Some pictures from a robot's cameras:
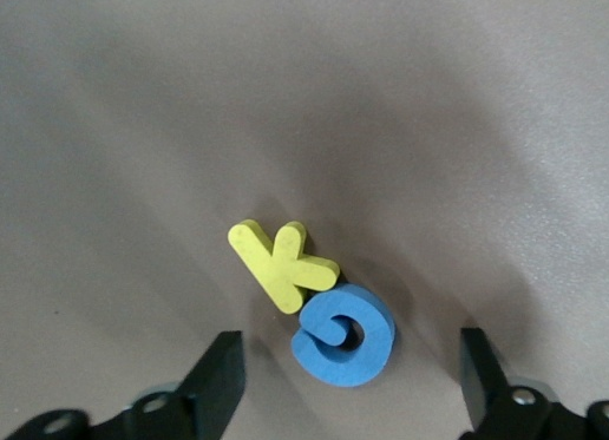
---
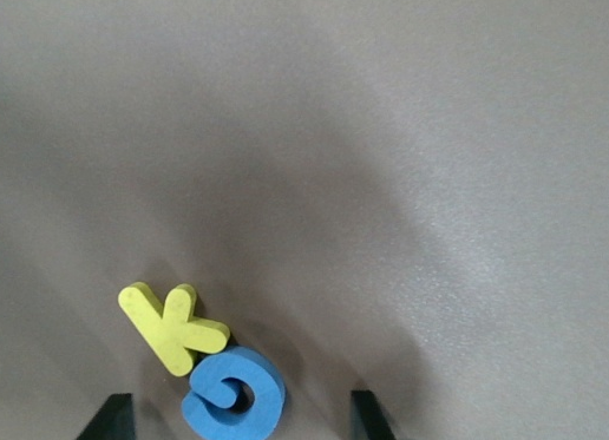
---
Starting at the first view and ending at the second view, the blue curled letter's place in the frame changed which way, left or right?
left

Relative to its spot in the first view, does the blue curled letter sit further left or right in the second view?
left

